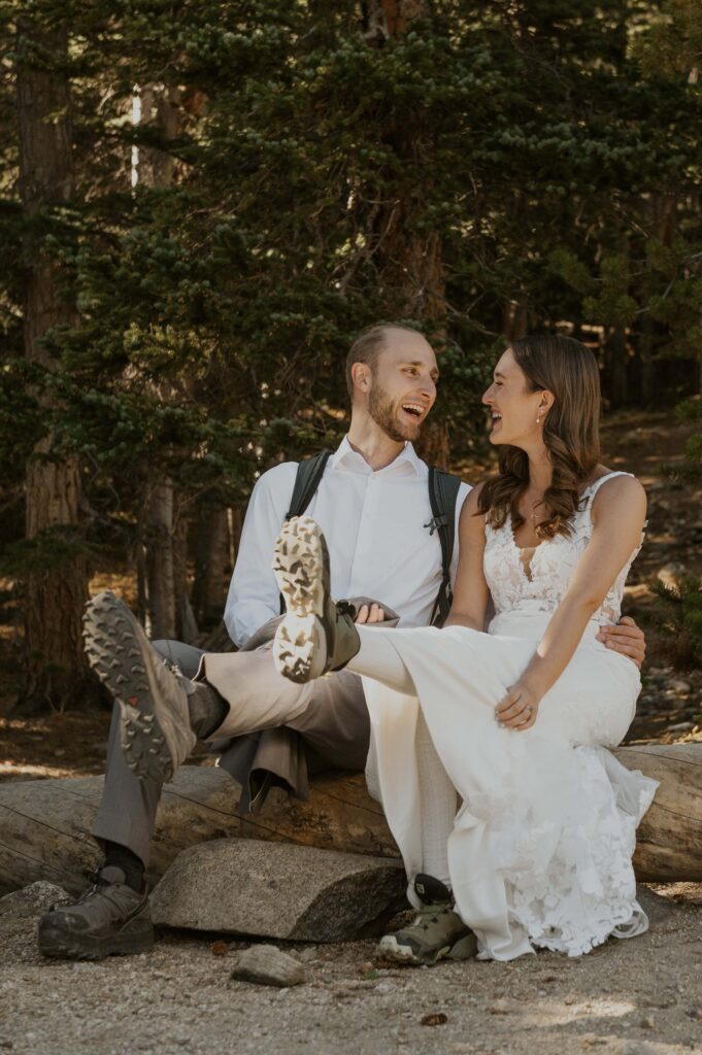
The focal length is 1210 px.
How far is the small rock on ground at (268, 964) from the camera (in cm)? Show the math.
Edge pixels: (235, 964), (305, 978)
Physical span ~ 22.6 cm
Span in the image = sqrt((305 - 235)**2 + (978 - 964)**2) = 71 px
Distance from the camera = focal length * physical span / span in the image = 1210 * 22.6 / 71 = 385.2 cm
